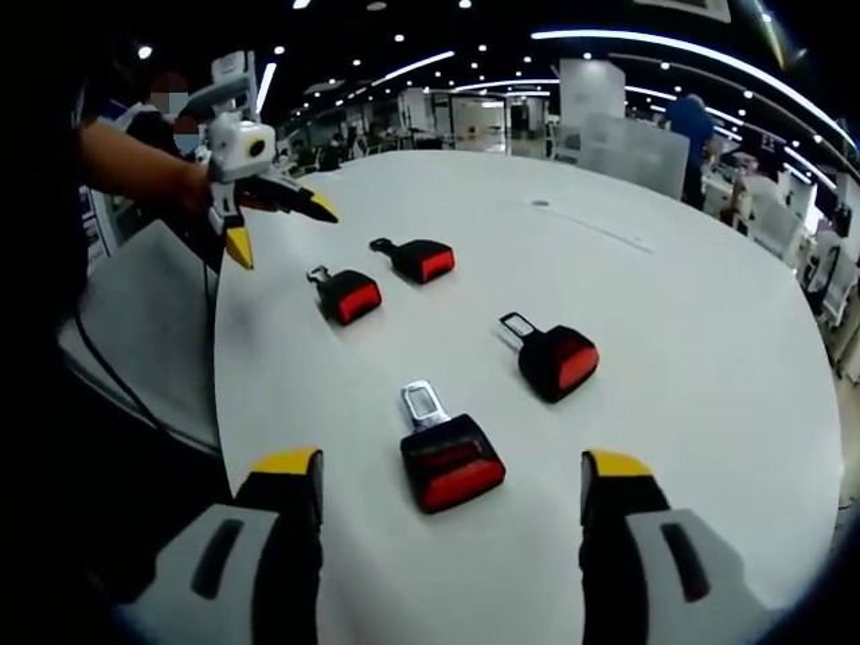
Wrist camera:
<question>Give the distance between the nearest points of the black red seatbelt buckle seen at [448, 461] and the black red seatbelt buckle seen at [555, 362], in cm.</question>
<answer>Around 5.9 centimetres.</answer>
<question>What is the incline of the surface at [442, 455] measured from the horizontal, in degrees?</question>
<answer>Around 2°.</answer>
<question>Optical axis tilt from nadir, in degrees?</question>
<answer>Around 50°.</answer>
